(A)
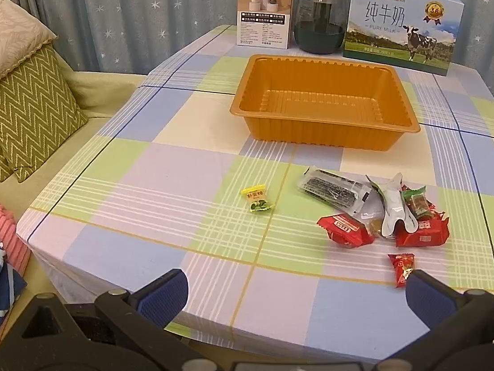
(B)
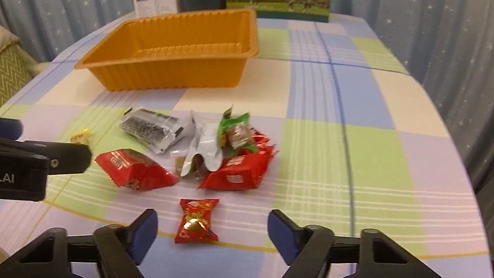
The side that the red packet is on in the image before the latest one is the right.
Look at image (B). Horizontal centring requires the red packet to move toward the right.
